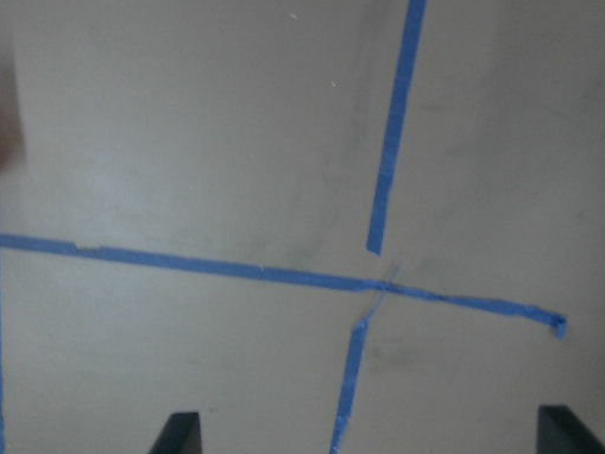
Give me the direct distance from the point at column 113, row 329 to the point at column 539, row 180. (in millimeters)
292 millimeters
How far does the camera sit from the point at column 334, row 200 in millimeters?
342 millimeters
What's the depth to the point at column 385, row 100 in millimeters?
322 millimeters
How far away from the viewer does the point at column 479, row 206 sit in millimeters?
338 millimeters
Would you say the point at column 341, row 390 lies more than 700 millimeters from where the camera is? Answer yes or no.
No
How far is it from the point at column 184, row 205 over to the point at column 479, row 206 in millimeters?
183 millimeters
